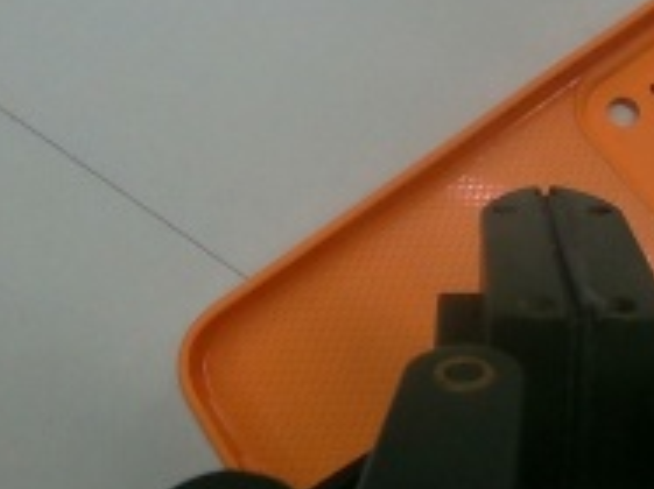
**What's the z-distance of the spot at pixel (x=582, y=137) from the camera? Round it.**
Roughly 7 in.

**How far back from the lens is the spot at pixel (x=43, y=8)? Round it.**
Roughly 9 in.

**The spot at pixel (x=299, y=330) and the spot at pixel (x=571, y=396): which of them is farther from the lens?**
The spot at pixel (x=299, y=330).

